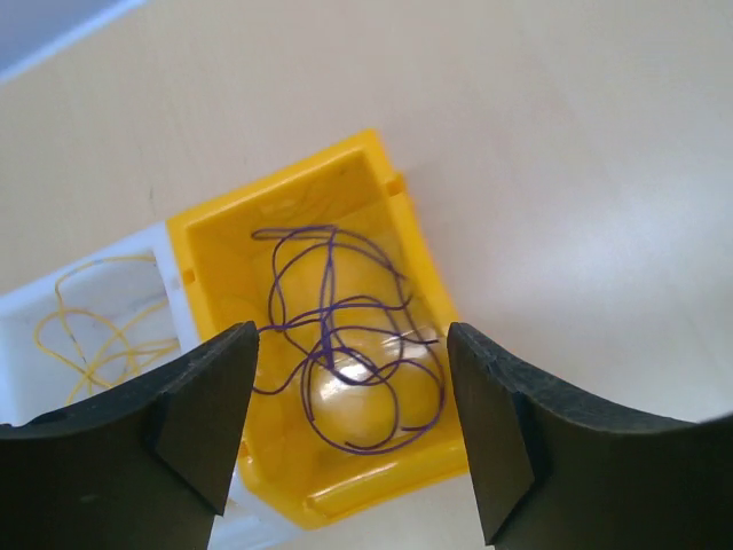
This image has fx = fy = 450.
- depth difference (pixel 336,445 farther than pixel 209,497): 16.9 centimetres
- estimated depth of pixel 152,73: 35.7 centimetres
- camera distance difference pixel 249,65 vs pixel 196,406: 24.2 centimetres
- pixel 586,59 camera depth: 29.2 centimetres
